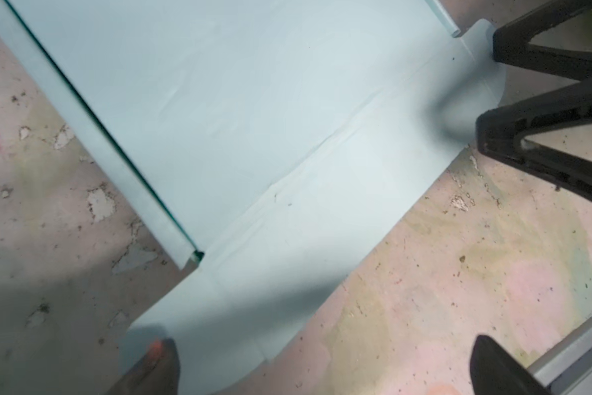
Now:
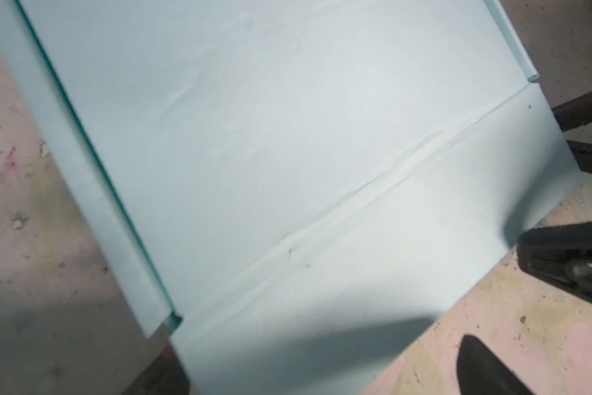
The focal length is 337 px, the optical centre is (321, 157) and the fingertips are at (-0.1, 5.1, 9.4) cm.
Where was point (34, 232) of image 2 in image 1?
[19, 199]
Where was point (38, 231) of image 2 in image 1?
[22, 199]
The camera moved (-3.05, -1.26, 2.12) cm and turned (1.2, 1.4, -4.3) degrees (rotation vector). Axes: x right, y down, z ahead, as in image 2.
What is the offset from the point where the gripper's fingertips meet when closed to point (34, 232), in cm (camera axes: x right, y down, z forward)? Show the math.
In image 1: (19, 199)
Lens distortion: small
With the camera's turn undone = (19, 199) rotated by (-1.2, -1.4, 4.3) degrees = (0, 184)
Disparity in y = 184 - 232 = -48 px
Pixels from centre = 184 - 157 = 27 px
Depth = (focal length * move down - pixels from centre * move ahead) / disparity = (337 * (-1.26) - 27 * 2.12) / (-48) = (-424.62 - 57.24) / (-48) = -481.86 / (-48) = 10.0 cm
Right of the camera ≈ -8.5 cm
Down from the camera ≈ 2.0 cm
From the fingertips = (right, down, depth) - fingertips = (-8.5, 2.0, 10.0) - (-0.1, 5.1, 9.4) = (-8.4, -3.1, 0.6) cm
If I closed now, would that point be between the fingertips? no
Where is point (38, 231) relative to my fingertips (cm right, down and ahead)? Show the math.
In image 1: (22, 199)
Lens distortion: small
With the camera's turn undone = (22, 199) rotated by (-1.2, -1.4, 4.3) degrees = (4, 184)
Disparity in y = 184 - 231 = -47 px
Pixels from centre = 184 - 157 = 27 px
Depth = (focal length * move down - pixels from centre * move ahead) / disparity = (337 * (-1.26) - 27 * 2.12) / (-47) = (-424.62 - 57.24) / (-47) = -481.86 / (-47) = 10.3 cm
Right of the camera ≈ -8.6 cm
Down from the camera ≈ 2.1 cm
From the fingertips = (right, down, depth) - fingertips = (-8.6, 2.1, 10.3) - (-0.1, 5.1, 9.4) = (-8.5, -3.0, 0.9) cm
If I closed now, would that point be between the fingertips? no
